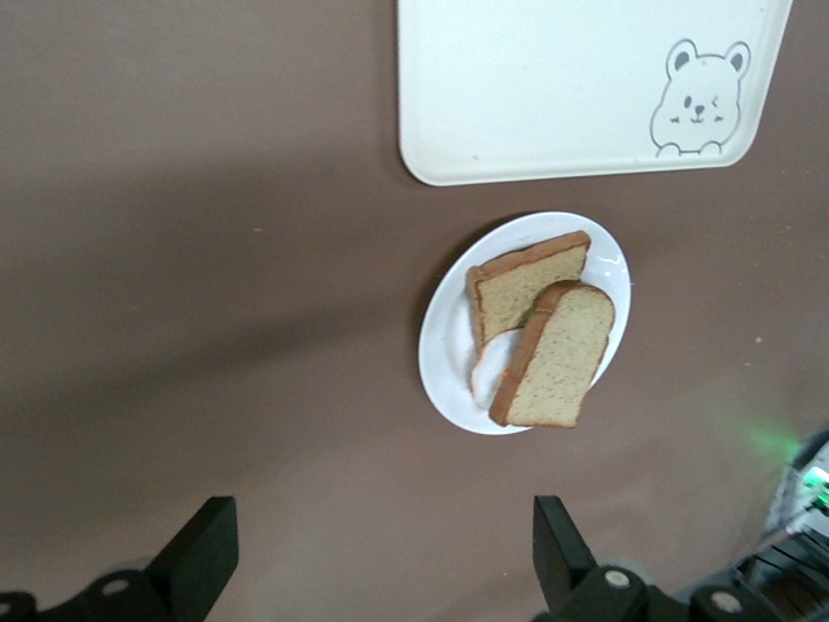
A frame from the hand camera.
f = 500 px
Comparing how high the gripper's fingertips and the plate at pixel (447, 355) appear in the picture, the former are lower.
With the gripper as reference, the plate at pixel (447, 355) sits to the right.
